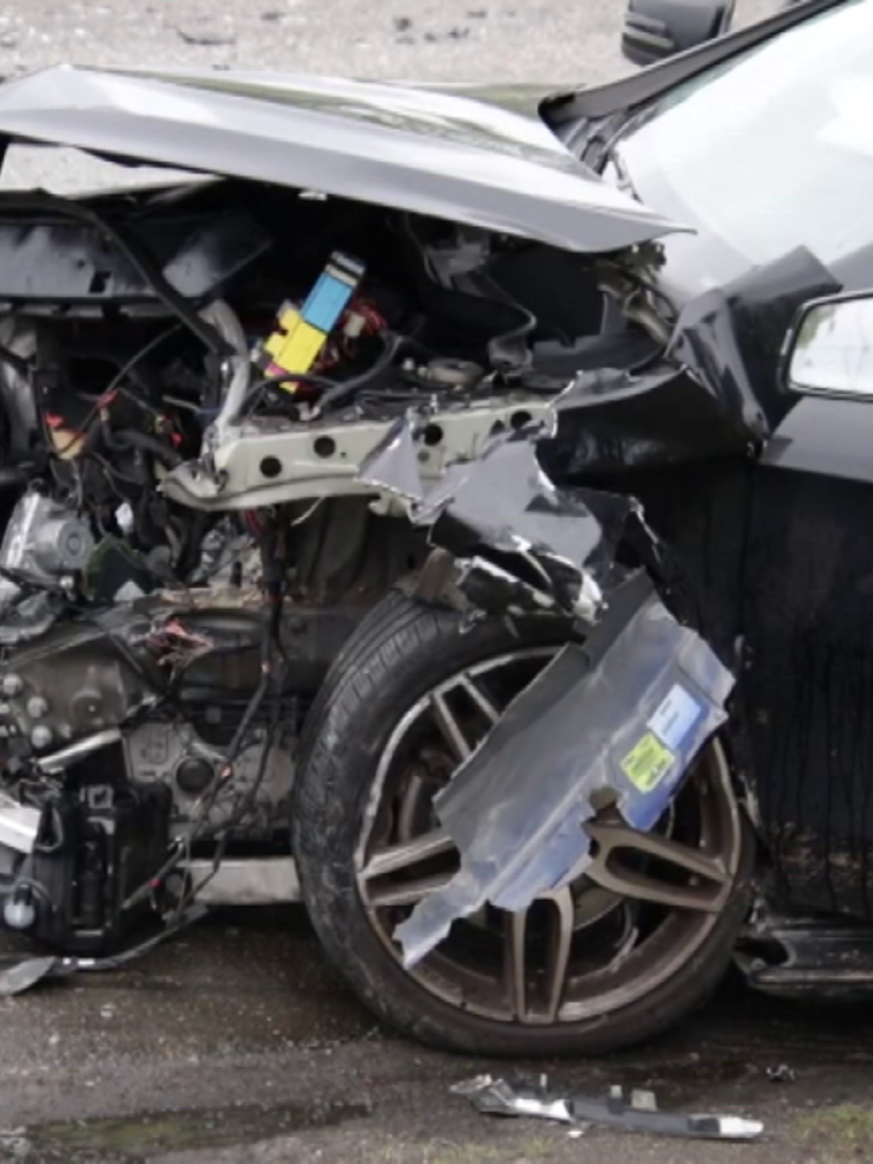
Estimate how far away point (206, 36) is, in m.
11.207
